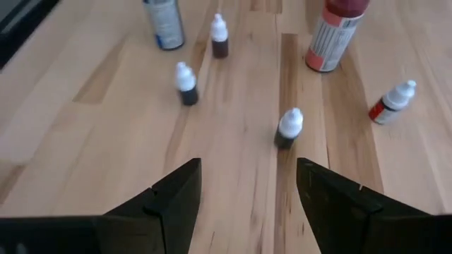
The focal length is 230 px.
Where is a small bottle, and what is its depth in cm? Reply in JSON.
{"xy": [393, 102], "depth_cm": 19.4}
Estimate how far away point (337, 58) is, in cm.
23.7
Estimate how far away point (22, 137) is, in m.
0.22
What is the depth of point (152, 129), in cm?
22.4
